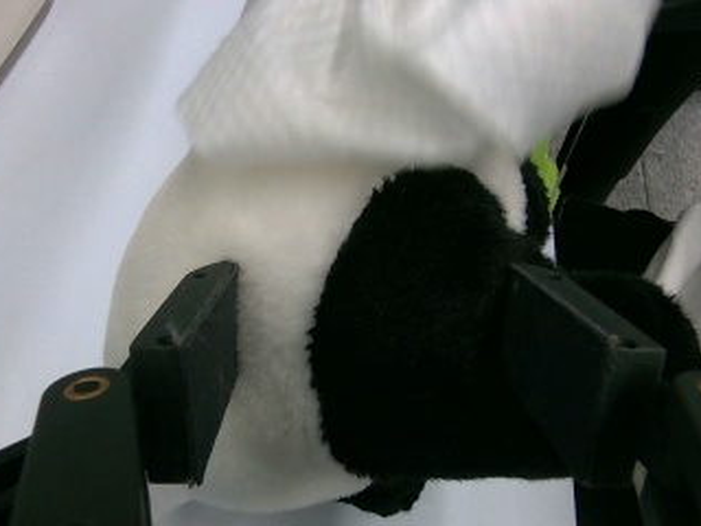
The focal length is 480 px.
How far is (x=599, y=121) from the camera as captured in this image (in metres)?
0.441

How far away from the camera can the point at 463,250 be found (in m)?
0.097

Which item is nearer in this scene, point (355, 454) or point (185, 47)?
point (355, 454)

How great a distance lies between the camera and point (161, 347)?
0.223 feet

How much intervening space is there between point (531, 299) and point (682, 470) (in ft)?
0.115

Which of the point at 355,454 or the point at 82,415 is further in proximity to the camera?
the point at 355,454

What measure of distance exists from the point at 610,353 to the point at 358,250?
49 mm

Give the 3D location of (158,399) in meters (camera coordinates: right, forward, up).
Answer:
(-0.028, 0.069, -0.020)

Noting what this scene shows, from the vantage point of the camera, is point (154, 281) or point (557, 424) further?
point (154, 281)

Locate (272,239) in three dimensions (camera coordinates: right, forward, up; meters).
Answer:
(-0.017, 0.103, 0.005)

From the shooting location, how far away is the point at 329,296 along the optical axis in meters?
0.099

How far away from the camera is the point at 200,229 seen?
0.111 meters

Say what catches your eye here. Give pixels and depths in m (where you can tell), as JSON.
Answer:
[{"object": "wipe", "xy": [412, 75]}, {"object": "panda", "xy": [303, 329], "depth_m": 0.100}]

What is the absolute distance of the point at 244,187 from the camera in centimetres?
10.7

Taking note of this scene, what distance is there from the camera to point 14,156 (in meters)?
0.256

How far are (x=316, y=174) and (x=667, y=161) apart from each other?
4.070 feet

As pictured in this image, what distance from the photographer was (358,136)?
11.7 centimetres
